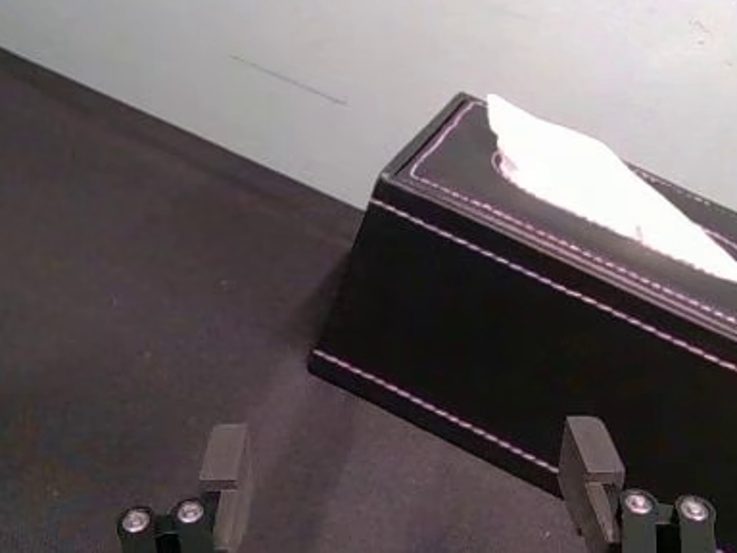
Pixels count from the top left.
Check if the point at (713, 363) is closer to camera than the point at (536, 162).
yes

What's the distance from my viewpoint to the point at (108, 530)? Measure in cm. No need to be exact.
23

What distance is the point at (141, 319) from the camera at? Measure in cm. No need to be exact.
31

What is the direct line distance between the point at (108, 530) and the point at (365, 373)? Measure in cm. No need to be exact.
12

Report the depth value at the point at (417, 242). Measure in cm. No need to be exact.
27

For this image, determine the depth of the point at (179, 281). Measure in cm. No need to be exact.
34

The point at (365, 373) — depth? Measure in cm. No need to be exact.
31

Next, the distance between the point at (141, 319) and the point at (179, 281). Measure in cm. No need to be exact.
3

